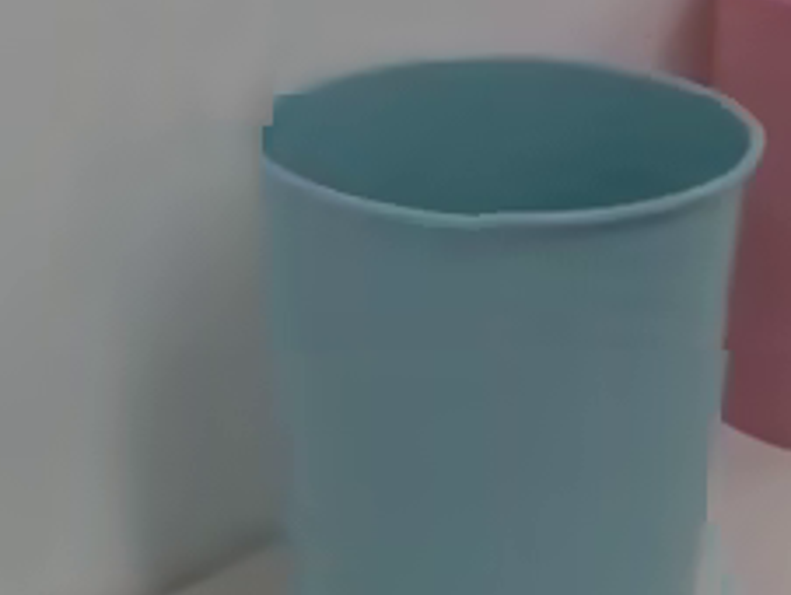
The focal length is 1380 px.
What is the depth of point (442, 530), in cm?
43.2
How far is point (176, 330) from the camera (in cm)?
55.4
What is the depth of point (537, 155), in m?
0.526
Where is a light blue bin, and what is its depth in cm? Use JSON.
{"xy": [502, 355], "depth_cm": 39.8}
